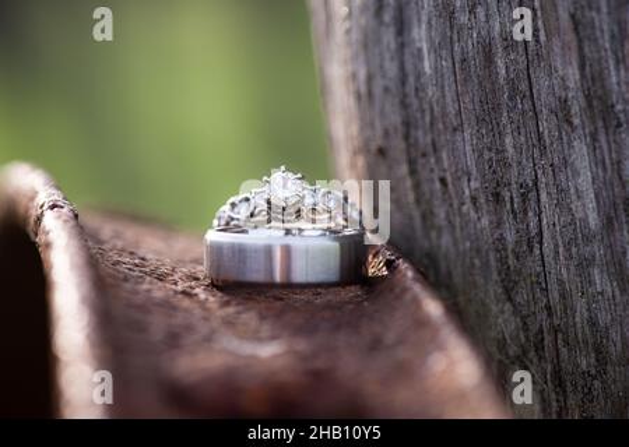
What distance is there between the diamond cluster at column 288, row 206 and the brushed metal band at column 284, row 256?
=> My estimate is 0.010m.
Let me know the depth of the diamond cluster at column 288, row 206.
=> The diamond cluster at column 288, row 206 sits about 0.169m away.
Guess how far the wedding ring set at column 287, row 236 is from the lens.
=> It's about 0.164m away.
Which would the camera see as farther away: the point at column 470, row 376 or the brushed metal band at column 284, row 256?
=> The brushed metal band at column 284, row 256 is more distant.
